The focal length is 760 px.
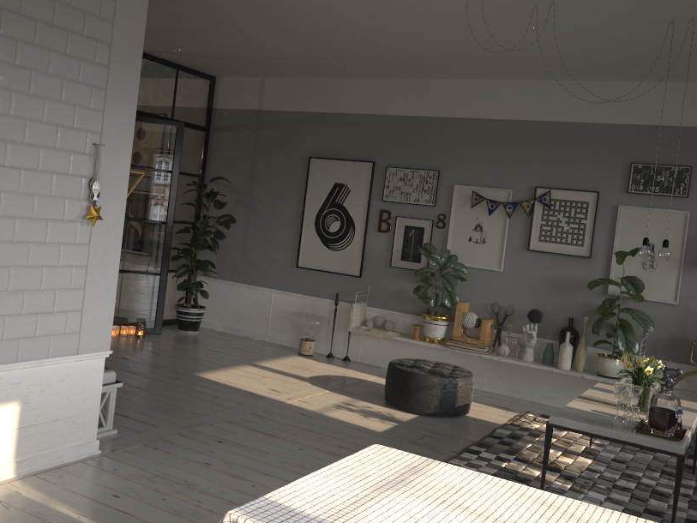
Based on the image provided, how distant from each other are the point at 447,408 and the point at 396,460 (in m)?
3.84

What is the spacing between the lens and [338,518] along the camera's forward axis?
1.86 metres

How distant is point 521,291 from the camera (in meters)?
7.26

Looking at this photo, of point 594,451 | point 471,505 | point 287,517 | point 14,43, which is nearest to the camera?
point 287,517

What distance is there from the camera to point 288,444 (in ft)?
16.2

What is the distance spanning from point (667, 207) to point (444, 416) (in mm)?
2687

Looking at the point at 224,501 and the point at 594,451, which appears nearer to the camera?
the point at 224,501

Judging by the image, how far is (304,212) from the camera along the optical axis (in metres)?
8.39

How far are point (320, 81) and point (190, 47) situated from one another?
155 centimetres

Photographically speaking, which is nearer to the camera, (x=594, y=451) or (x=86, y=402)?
(x=86, y=402)

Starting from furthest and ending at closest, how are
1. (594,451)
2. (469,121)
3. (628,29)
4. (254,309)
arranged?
(254,309), (469,121), (594,451), (628,29)

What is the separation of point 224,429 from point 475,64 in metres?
3.88

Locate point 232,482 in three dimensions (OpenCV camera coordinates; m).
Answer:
(-0.63, 1.20, 4.16)

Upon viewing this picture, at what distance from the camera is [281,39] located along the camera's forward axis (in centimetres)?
661

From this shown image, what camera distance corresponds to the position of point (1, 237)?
3.57m

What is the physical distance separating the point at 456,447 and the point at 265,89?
4.97m

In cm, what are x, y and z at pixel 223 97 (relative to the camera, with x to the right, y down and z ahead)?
(-150, -196, 897)

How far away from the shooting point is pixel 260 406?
228 inches

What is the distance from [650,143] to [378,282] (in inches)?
116

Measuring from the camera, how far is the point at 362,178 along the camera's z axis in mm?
8053

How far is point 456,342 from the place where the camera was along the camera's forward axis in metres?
7.26

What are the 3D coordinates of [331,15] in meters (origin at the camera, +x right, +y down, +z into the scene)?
(-0.13, -1.85, 5.62)

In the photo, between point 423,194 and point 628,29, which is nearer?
point 628,29
